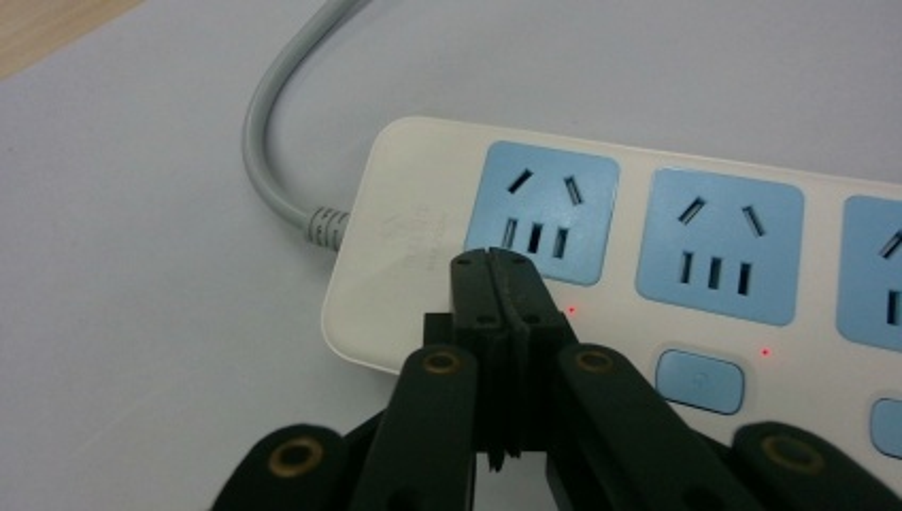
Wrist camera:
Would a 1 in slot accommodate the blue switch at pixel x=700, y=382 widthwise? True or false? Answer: True
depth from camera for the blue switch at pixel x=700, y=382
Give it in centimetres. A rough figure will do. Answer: 10 cm
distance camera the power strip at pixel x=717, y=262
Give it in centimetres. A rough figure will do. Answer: 11 cm
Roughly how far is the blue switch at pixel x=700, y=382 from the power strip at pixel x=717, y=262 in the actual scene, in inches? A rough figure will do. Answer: 1 in
